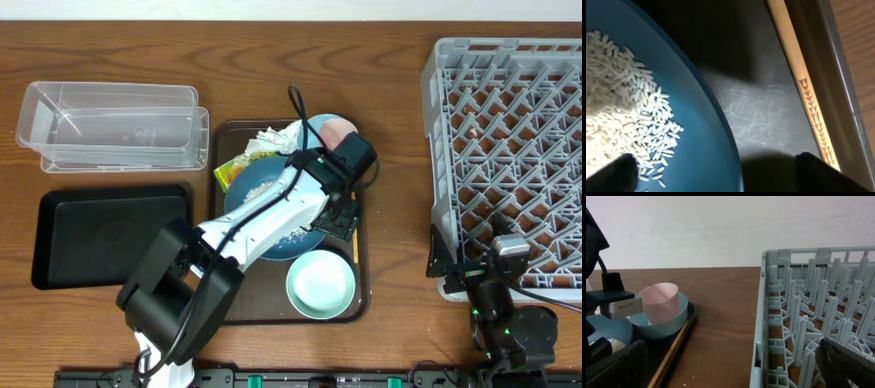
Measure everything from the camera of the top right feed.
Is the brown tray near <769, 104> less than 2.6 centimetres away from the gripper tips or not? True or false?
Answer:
False.
